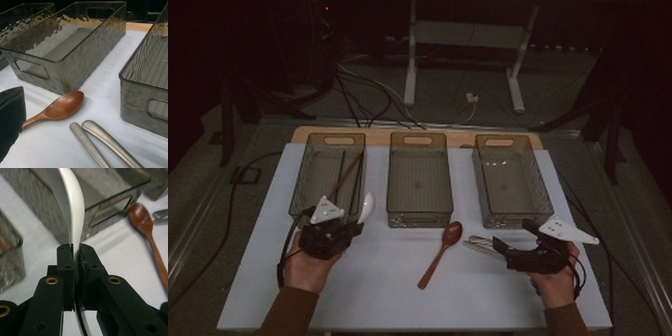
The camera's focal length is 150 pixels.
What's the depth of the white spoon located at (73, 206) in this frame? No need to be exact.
Approximately 4in.
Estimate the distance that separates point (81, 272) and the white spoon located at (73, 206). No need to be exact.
Approximately 2in.
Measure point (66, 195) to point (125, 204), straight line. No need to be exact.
Approximately 8in.
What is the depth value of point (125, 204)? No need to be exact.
Approximately 11in.
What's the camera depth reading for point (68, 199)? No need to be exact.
Approximately 4in.
